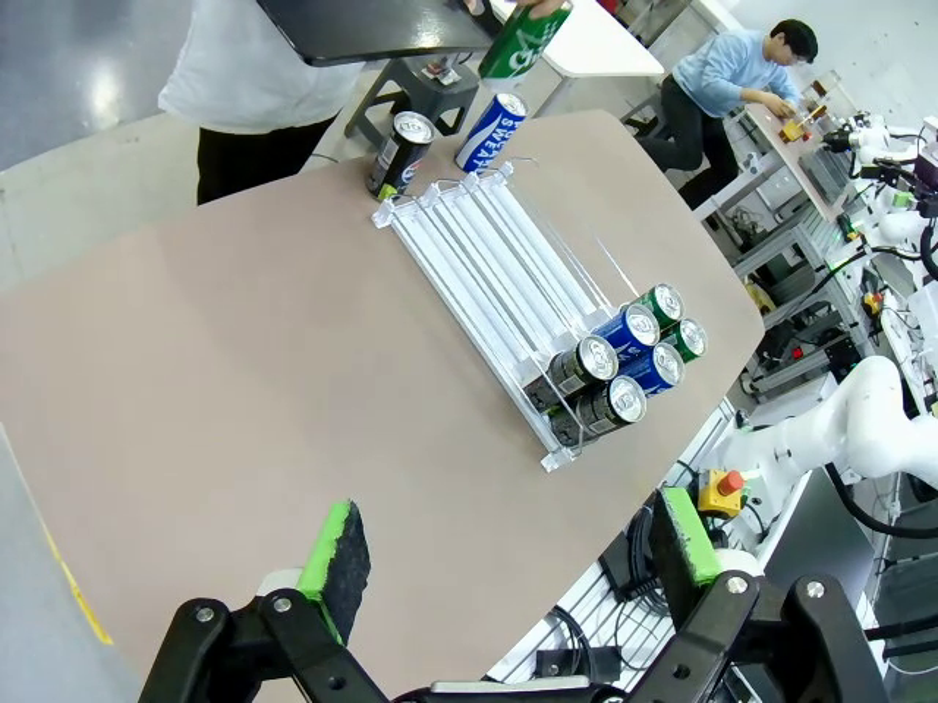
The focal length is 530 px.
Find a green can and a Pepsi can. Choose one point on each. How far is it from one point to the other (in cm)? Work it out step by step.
Green can: at (689, 337), depth ≈ 61.3 cm
Pepsi can: at (660, 369), depth ≈ 56.4 cm
Difference across the image ≈ 6.9 cm
Depth difference = 61.3 - 56.4 = 4.9 cm
Total distance = √(difference across the image² + depth difference²) = √(6.9² + 4.9²) = 8.5 cm
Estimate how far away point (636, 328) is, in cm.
57.1
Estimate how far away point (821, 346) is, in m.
2.323
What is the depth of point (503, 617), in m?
0.521
